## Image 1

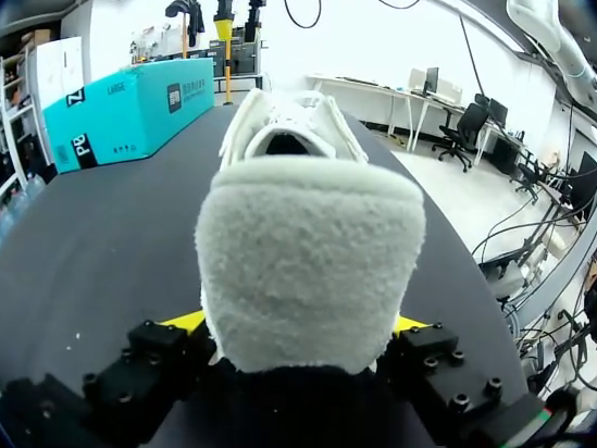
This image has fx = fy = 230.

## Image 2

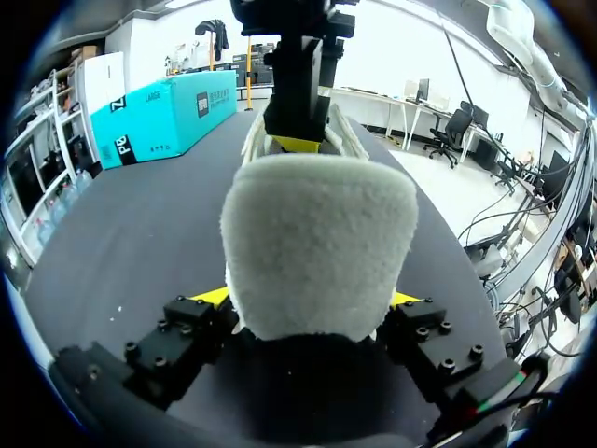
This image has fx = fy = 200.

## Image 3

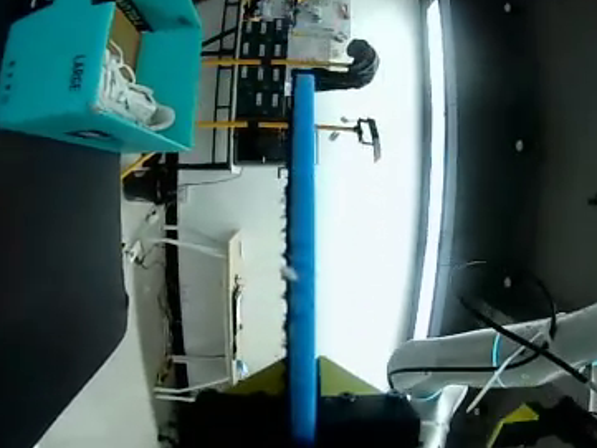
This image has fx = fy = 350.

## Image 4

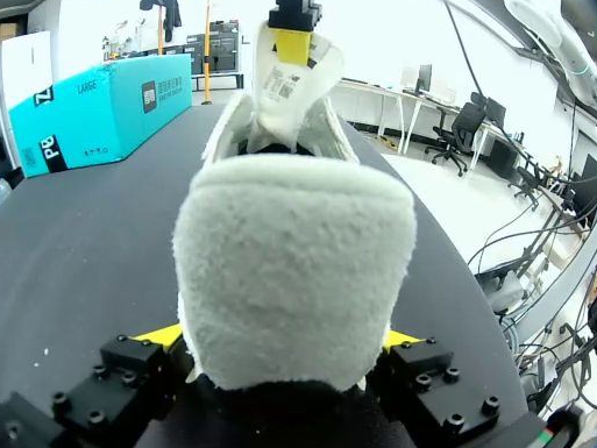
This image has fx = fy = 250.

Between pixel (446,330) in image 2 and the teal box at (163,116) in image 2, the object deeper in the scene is the teal box at (163,116) in image 2.
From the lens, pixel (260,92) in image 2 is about 8.2 feet away.
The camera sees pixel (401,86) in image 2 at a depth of 8.1 feet.
